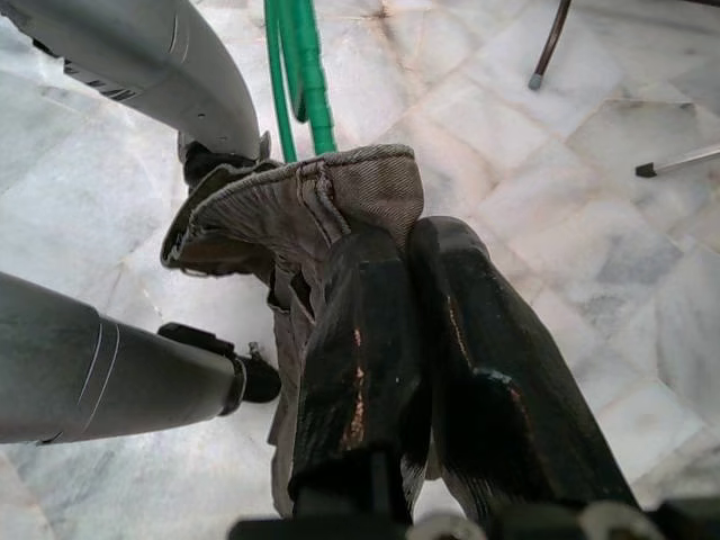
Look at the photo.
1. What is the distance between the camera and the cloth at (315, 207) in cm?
9.1 cm.
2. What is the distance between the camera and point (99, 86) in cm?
33.0 cm.
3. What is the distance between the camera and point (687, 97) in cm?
99.4 cm.
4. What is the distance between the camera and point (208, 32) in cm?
34.9 cm.
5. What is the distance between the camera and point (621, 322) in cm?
85.5 cm.
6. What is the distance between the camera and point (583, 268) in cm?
88.0 cm.
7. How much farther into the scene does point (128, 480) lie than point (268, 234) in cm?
59.7 cm.
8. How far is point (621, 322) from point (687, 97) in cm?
54.7 cm.
